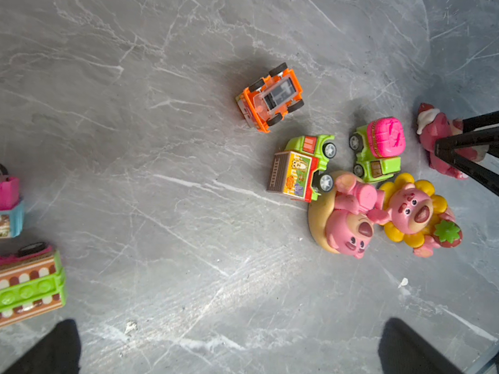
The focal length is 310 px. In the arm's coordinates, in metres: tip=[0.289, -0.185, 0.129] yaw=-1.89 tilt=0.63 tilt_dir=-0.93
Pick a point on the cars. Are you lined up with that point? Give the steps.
Cars: at (303, 171)
Going straight down, the gripper lands at: (160, 251)
Error right in the picture ≈ 0.093 m
Error up in the picture ≈ 0.049 m
Picture right, in the arm's axes = (cos(yaw), sin(yaw)) = (cos(-1.89), sin(-1.89)) = (-0.314, -0.949)
Picture up, in the arm's axes = (-sin(yaw), cos(yaw)) = (0.949, -0.314)
Move = error right * picture right + error up * picture up = 0.093 * (-0.314, -0.949) + 0.049 * (0.949, -0.314) = (0.017, -0.104) m
Goal = tip + move = (0.289, -0.185) + (0.017, -0.104) = (0.306, -0.289) m
Distance to move = sqrt(0.017^2 + (-0.104)^2) = 0.105 m
Lined up (within 0.02 m)? 0.105 >= 0.02, so no
